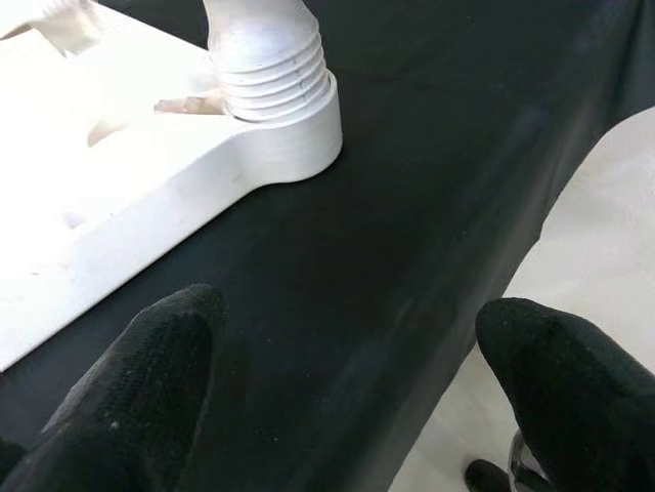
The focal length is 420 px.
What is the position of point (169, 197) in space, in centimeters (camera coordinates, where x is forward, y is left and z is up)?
(18.0, 7.1, 2.1)

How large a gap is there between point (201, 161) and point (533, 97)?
0.198 metres

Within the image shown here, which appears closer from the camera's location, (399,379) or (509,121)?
(399,379)

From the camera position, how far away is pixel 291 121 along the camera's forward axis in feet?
0.618

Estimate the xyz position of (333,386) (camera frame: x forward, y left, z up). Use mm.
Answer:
(150, -1, -51)

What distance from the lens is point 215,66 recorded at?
18.6cm

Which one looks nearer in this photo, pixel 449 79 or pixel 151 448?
pixel 151 448

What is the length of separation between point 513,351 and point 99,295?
16.9 cm

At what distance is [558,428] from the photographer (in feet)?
0.246

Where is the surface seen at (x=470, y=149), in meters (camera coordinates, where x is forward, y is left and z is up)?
(0.223, -0.076, 0.053)

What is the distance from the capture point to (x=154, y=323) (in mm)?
75

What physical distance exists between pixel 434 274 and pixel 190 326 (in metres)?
0.124

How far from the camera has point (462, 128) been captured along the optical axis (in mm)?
234

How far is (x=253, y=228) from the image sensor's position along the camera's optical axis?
0.671 feet

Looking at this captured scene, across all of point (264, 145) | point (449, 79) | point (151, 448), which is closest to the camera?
point (151, 448)

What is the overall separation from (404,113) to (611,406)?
0.213 meters

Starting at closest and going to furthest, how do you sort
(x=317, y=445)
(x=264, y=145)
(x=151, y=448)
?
(x=151, y=448) → (x=317, y=445) → (x=264, y=145)

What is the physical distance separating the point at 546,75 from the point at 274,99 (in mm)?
185

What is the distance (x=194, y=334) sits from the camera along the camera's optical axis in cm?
7.9

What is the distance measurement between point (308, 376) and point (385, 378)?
1.14 inches

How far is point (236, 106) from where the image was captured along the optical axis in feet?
0.607

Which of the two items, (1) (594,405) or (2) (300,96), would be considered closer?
(1) (594,405)

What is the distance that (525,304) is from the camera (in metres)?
0.092
